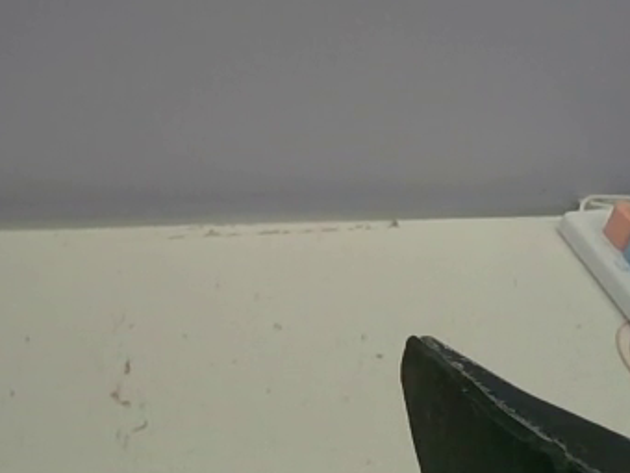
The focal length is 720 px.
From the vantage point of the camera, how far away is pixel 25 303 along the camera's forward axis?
708 mm

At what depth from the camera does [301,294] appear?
31.32 inches

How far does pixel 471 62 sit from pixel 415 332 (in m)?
0.313

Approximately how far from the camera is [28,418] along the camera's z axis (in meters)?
0.616

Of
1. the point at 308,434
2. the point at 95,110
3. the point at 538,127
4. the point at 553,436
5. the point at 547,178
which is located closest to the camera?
the point at 553,436

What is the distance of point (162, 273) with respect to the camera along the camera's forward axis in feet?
2.549

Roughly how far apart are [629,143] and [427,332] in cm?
42.5

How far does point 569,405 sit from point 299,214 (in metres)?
0.382

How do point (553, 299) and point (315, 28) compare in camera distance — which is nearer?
point (315, 28)

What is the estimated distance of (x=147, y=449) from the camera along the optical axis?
0.617 meters

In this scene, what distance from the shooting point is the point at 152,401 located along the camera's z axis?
0.654 meters

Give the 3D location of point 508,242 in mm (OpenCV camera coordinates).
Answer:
(239, 7, 932)

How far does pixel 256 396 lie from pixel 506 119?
473mm

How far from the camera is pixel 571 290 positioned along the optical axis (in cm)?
88.6

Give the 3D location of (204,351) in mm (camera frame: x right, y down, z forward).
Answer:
(-110, 114, 709)

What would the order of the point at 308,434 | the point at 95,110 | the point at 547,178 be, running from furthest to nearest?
1. the point at 547,178
2. the point at 95,110
3. the point at 308,434

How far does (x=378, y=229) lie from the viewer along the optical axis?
903 millimetres

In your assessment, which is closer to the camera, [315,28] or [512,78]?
[315,28]

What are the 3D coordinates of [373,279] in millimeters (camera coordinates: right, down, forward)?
(64, 48, 833)

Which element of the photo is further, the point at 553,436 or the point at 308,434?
the point at 308,434

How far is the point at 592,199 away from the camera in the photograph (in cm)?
104.5

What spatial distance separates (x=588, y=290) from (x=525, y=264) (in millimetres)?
76

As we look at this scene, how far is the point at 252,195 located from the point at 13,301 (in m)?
0.316
